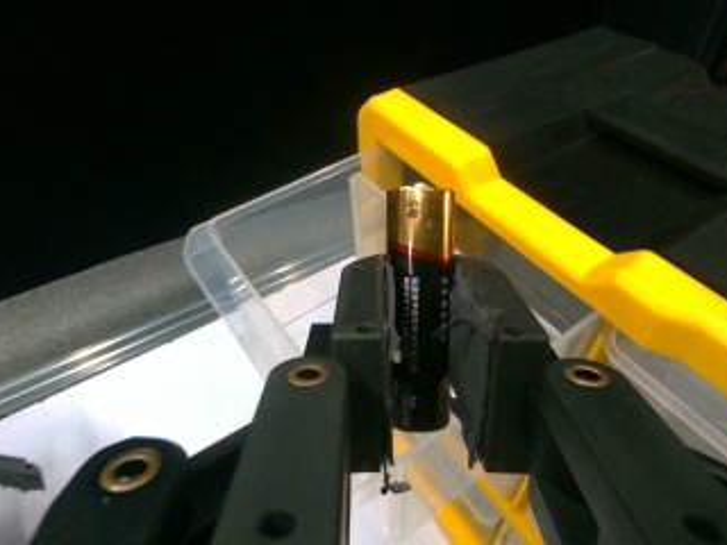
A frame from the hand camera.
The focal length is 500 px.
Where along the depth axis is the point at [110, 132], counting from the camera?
112.3 cm

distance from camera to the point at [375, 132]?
21.4 cm

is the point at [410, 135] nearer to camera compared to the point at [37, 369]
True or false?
true

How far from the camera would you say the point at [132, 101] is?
110.5 cm

